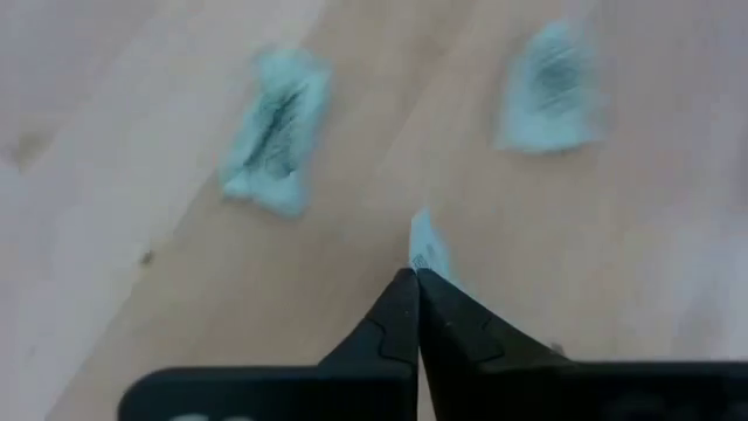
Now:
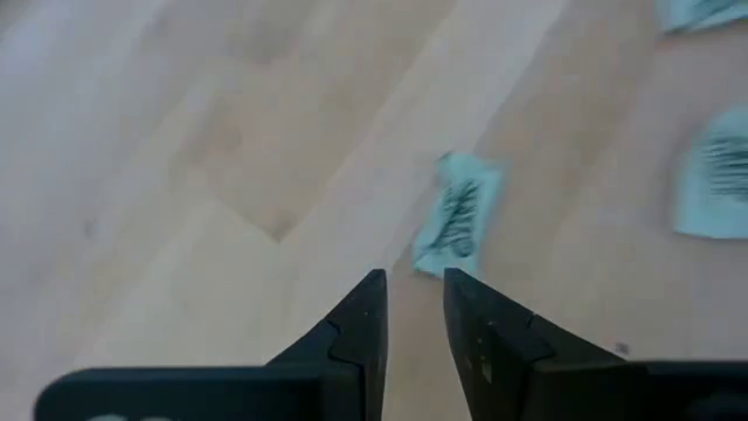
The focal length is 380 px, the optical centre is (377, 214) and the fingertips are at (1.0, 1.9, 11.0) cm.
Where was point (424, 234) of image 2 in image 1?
[235, 150]
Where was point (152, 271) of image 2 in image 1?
out of view
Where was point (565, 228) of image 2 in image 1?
[396, 140]
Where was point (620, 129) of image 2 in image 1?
[454, 34]
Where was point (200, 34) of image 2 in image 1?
out of view
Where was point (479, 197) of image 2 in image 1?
[302, 103]
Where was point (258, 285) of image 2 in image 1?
out of view
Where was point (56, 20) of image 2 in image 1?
out of view
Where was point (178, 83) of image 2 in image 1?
out of view
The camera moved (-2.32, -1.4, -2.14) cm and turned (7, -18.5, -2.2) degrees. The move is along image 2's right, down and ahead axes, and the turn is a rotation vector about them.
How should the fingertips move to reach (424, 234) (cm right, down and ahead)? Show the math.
Same point in image 1: (235, 150)
Lens distortion: small
Without the rotation = (235, 150) rotated by (-7, 18.5, 2.2) degrees = (366, 197)
Disparity in x = 366 - 424 = -58 px
Pixels from centre = 366 - 377 = -11 px
Depth = (focal length · move right - pixels from centre · move ahead) / disparity = (380 · (-2.32) - (-11) · (-2.14)) / (-58) = (-881.6 - 23.54) / (-58) = -905.14 / (-58) = 15.6 cm
Right of the camera = (x - centre x) · depth / focal length = (424 - 377) · 15.6 / 380 = 1.9 cm
Down from the camera = (y - centre y) · depth / focal length = (234 - 214) · 15.6 / 380 = 0.8 cm
From the fingertips = (right, down, depth) - fingertips = (1.9, 0.8, 15.6) - (1.0, 1.9, 11.0) = (0.9, -1.1, 4.6) cm
Between the fingers? no
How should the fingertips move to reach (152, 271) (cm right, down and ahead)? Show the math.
Same point in image 1: out of view, so can't triangulate
Estimated depth ≈ 17.0 cm
Right of the camera = (x - centre x) · depth / focal length = (152 - 377) · 17.0 / 380 = -10.1 cm
Down from the camera = (y - centre y) · depth / focal length = (271 - 214) · 17.0 / 380 = 2.5 cm
From the fingertips = (right, down, depth) - fingertips = (-10.1, 2.5, 17.0) - (1.0, 1.9, 11.0) = (-11.1, 0.6, 6.0) cm
Between the fingers? no
